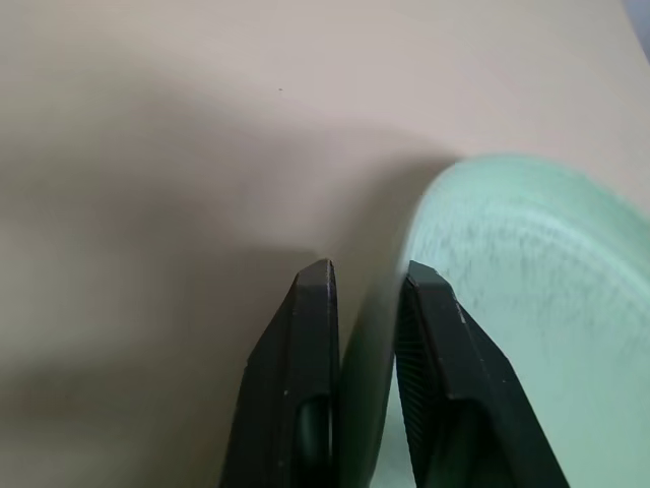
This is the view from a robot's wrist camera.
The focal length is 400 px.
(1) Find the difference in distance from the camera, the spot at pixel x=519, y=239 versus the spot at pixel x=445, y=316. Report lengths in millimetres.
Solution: approximately 79 millimeters
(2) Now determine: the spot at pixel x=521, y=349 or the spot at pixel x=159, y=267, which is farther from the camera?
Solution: the spot at pixel x=521, y=349
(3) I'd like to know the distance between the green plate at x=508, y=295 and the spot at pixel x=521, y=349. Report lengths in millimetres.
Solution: approximately 18 millimeters
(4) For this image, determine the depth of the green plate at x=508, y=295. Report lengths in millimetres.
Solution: approximately 138 millimeters
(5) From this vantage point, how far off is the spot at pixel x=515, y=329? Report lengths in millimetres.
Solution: approximately 136 millimeters
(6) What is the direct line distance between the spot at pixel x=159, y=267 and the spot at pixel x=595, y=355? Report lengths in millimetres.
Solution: approximately 160 millimeters
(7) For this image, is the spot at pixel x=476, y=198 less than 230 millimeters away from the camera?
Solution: yes
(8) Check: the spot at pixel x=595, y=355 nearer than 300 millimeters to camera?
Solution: yes
